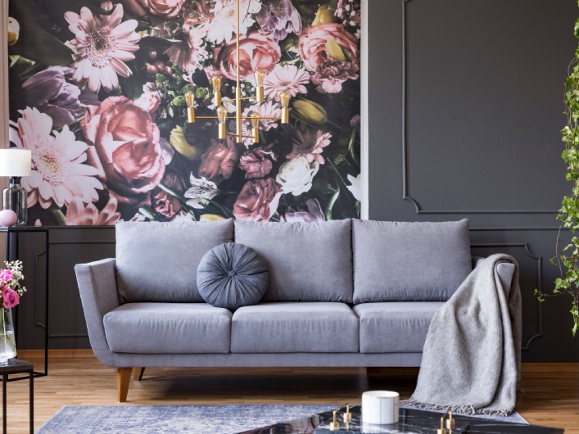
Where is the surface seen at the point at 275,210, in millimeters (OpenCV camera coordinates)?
(-92, -40, 4637)

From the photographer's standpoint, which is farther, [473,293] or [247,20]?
[247,20]

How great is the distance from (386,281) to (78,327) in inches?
80.9

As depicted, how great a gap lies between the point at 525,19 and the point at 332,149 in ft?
4.74

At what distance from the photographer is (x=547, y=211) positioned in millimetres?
4360

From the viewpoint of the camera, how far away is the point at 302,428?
2035mm

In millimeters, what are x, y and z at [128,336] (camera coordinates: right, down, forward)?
(-786, 588, 3449)

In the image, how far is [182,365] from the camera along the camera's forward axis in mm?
3501

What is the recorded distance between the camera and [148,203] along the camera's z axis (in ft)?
15.2

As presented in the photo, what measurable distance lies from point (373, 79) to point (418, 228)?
1016 mm

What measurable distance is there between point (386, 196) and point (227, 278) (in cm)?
120

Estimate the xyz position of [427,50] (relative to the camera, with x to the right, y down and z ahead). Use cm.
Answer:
(86, -104, 439)

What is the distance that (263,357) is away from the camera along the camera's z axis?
3.50 m

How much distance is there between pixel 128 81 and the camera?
4.62 m

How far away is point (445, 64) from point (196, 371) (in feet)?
7.99

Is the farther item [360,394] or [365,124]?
[365,124]

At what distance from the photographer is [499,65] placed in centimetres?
438

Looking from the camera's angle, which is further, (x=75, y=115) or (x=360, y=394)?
(x=75, y=115)

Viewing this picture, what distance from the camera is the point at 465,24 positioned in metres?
4.39

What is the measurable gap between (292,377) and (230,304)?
71cm

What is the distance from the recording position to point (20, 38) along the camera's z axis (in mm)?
4602
